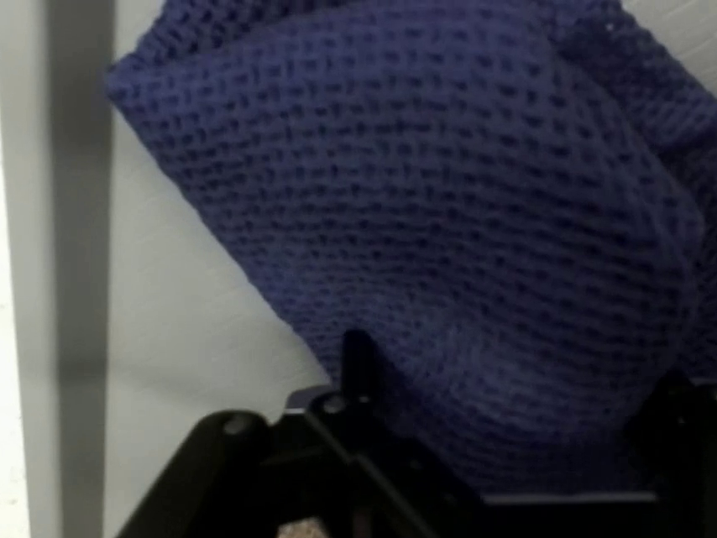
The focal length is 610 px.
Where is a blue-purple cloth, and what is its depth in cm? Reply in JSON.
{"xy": [478, 187], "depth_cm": 11.6}
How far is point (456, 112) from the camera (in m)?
0.111
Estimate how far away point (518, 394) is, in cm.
12.9
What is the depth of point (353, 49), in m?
0.114
